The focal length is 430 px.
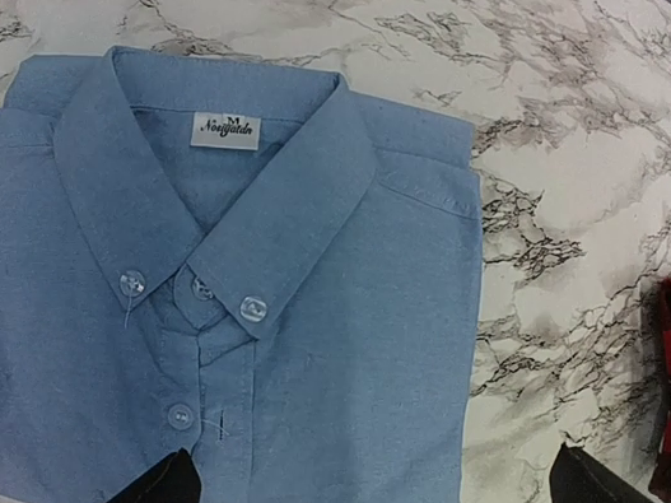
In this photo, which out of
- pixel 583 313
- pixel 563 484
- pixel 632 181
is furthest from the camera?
pixel 632 181

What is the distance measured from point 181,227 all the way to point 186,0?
0.150 meters

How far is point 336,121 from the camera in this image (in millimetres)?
199

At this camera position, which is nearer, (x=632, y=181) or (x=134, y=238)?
(x=134, y=238)

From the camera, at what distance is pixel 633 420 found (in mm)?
281

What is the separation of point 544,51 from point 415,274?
0.226 m

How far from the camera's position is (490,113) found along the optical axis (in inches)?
10.59

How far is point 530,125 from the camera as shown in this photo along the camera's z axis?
27.7cm

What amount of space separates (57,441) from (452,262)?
0.741ft

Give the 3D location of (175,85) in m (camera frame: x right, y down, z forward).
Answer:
(-0.080, -0.081, 0.192)

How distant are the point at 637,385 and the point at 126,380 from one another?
36.8 centimetres

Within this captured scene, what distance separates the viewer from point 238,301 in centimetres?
18.4

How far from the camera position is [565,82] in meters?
0.293

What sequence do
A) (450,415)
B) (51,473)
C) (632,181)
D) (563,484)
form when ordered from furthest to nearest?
(632,181) → (450,415) → (51,473) → (563,484)

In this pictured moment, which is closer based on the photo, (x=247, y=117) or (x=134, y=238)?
(x=134, y=238)

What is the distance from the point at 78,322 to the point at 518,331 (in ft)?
0.830

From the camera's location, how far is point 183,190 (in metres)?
0.188

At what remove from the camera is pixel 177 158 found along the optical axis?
0.623 ft

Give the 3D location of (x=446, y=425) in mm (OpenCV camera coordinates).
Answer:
(61, 98, 221)

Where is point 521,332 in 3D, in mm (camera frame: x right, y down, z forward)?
(120, 53, 258)

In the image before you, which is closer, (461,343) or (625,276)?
(461,343)

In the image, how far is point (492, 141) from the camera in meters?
0.266

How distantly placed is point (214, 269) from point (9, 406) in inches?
5.16
